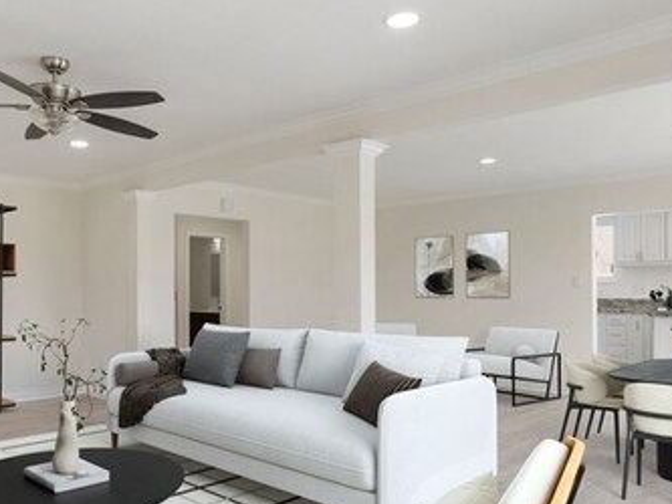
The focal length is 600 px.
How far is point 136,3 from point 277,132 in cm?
213

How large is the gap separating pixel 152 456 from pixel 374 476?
103 centimetres

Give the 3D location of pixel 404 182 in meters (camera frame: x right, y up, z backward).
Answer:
(0.75, 0.80, -7.28)

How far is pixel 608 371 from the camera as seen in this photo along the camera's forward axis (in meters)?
4.64

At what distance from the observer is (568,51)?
3.36m

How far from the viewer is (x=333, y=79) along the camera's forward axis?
12.1 ft

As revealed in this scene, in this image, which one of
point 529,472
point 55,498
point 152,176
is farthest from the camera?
point 152,176

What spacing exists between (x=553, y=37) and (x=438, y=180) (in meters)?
3.98

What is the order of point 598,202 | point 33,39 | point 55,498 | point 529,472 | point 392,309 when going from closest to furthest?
point 529,472, point 55,498, point 33,39, point 598,202, point 392,309

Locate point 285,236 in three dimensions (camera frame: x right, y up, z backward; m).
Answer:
(-0.74, 0.20, -8.36)

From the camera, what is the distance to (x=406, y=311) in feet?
28.8

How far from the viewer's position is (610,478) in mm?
3973

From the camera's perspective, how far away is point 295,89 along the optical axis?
12.6 feet

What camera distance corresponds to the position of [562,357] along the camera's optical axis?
23.7ft

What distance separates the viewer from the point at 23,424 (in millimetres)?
4924

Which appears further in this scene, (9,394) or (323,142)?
(9,394)

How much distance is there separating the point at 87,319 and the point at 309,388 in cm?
372

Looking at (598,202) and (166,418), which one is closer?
(166,418)

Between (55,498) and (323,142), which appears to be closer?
(55,498)

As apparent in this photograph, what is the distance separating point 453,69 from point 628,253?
18.9ft

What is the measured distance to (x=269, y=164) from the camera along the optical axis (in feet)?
15.9

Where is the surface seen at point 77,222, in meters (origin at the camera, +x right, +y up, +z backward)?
(-3.03, 0.34, -6.71)

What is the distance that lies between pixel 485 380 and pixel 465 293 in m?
4.78
